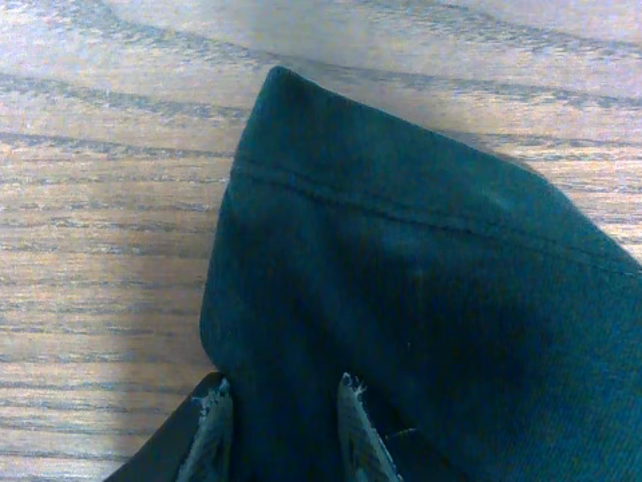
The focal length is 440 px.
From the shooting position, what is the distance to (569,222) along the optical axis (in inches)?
3.98

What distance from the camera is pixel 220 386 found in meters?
0.088

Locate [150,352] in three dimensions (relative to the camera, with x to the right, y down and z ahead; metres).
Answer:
(-0.040, 0.026, 0.098)

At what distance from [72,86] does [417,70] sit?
8.7 centimetres

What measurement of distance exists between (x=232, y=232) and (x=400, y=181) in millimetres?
40

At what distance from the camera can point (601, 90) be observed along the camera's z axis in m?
0.111

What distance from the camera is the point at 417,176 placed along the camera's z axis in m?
0.100

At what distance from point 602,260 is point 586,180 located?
0.020 metres

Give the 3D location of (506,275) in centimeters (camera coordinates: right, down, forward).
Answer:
(4.0, 0.7, 9.8)

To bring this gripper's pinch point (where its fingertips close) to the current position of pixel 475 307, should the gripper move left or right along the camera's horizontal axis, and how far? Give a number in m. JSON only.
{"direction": "right", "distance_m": 0.042}

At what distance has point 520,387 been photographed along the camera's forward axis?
9.7 centimetres

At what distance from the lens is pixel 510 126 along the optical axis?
109 millimetres

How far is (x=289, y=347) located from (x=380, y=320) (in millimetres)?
21

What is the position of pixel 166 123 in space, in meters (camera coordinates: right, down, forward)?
(-0.039, -0.029, 0.105)

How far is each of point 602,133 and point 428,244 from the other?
0.053 meters

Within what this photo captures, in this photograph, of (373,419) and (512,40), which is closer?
(373,419)

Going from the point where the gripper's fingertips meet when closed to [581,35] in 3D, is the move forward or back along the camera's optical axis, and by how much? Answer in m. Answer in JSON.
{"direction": "forward", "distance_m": 0.018}

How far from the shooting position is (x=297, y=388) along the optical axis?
0.095 meters

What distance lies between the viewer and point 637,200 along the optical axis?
108 millimetres

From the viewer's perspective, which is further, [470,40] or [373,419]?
[470,40]

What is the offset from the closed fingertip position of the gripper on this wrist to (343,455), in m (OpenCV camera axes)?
(0.013, 0.013, 0.001)

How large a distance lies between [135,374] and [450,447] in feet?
0.236

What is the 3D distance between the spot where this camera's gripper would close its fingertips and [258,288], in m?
0.024

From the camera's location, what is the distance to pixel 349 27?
0.110 m

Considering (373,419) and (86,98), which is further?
(86,98)
